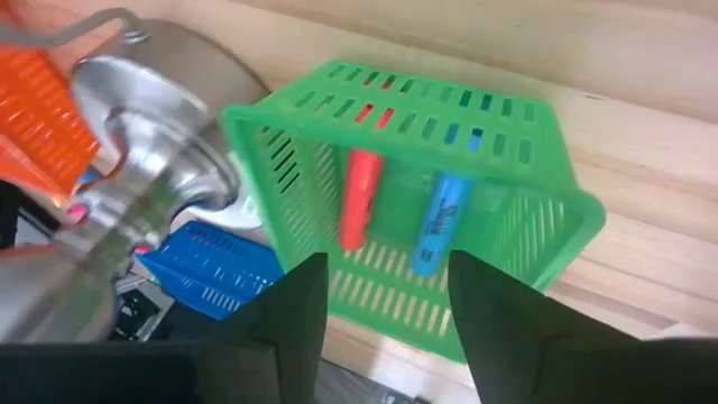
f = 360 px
<question>camera to the green tray seen at (449, 168) distance pls
In millimeters, please.</question>
<answer>94 mm</answer>
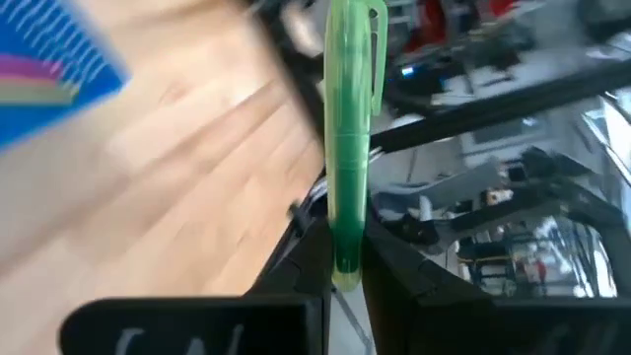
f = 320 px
<question>camera to the green marker seen at (347, 139) distance pls
In millimeters, please.</question>
<answer>86 mm</answer>
